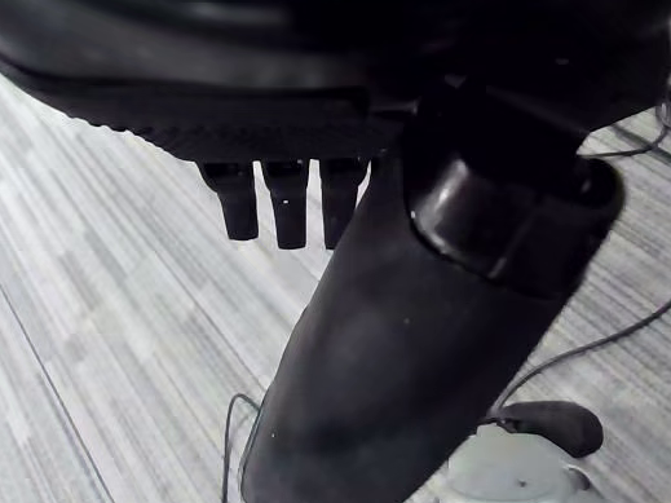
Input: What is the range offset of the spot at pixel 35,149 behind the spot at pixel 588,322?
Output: 17.6 in
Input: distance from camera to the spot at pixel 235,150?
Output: 3.5 in
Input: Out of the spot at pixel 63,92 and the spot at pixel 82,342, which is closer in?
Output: the spot at pixel 63,92
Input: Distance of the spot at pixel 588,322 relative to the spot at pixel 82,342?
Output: 37.4 in
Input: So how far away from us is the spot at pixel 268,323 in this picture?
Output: 28.8 in
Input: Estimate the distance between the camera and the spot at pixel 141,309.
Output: 32.2 in
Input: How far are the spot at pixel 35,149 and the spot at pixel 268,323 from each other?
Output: 32.3 in
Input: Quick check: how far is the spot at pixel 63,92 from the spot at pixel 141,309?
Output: 33.5 in
